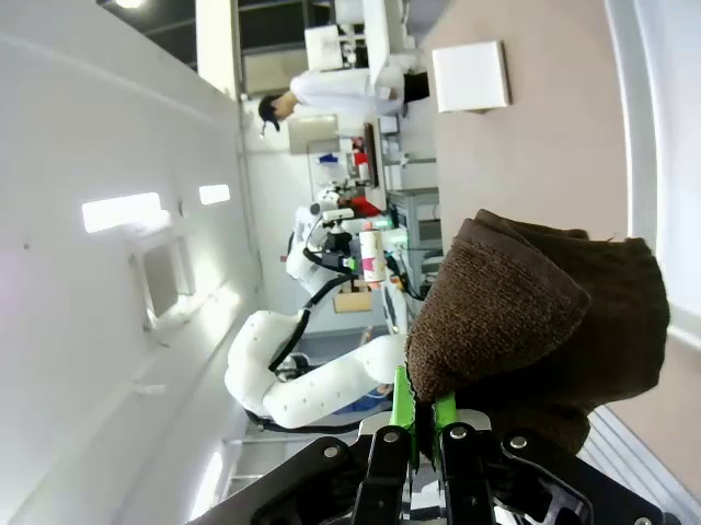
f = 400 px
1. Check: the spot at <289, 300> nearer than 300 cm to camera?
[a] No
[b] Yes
a
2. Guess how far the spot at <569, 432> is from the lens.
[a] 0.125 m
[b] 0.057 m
a
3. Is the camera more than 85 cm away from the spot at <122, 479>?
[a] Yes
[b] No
a
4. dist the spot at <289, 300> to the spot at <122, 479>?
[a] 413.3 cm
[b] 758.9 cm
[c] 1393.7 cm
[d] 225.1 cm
a
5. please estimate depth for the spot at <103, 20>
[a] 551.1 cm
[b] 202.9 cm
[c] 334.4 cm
b
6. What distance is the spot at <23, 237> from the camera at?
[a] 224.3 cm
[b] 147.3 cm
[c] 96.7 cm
b
